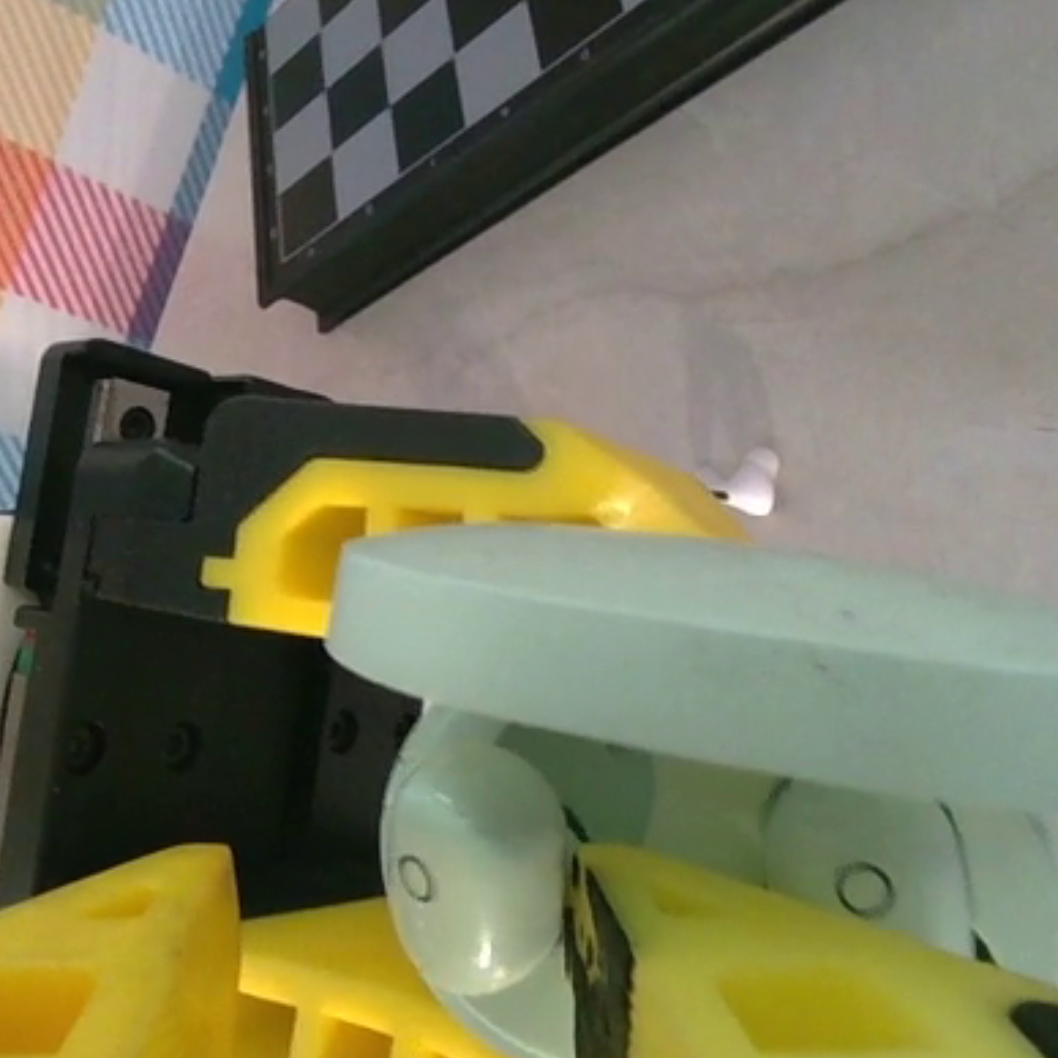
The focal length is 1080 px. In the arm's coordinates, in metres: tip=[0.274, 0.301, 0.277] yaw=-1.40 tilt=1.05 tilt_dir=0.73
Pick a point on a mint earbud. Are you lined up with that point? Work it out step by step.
Mint earbud: at (481, 890)
Going straight down, the gripper lands at: (415, 901)
Gap right in the image ≈ 0.006 m
Gap up in the image ≈ 0.001 m
Image right, in the arm's axes = (cos(yaw), sin(yaw)) = (cos(-1.40), sin(-1.40)) = (0.170, -0.985)
Image up, in the arm's axes = (-sin(yaw), cos(yaw)) = (0.985, 0.170)
Move = gap right × image right + gap up × image up = 0.006 × (0.170, -0.985) + 0.001 × (0.985, 0.170) = (0.002, -0.006) m
New position = tip + move = (0.274, 0.301) + (0.002, -0.006) = (0.276, 0.295) m
Distance to move = √(0.002² + (-0.006)²) = 0.006 m
Lined up (within 0.02 m)? 0.006 < 0.02, so yes
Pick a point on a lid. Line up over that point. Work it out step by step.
Lid: at (753, 672)
Going straight down, the gripper lands at: (415, 901)
Gap right in the image ≈ 0.042 m
Gap up in the image ≈ 0.011 m
Image right, in the arm's axes = (cos(yaw), sin(yaw)) = (cos(-1.40), sin(-1.40)) = (0.170, -0.985)
Image up, in the arm's axes = (-sin(yaw), cos(yaw)) = (0.985, 0.170)
Move = gap right × image right + gap up × image up = 0.042 × (0.170, -0.985) + 0.011 × (0.985, 0.170) = (0.018, -0.040) m
New position = tip + move = (0.274, 0.301) + (0.018, -0.040) = (0.292, 0.261) m
Distance to move = √(0.018² + (-0.040)²) = 0.044 m
Lined up to begin with (within 0.02 m)? 0.044 ≥ 0.02, so no
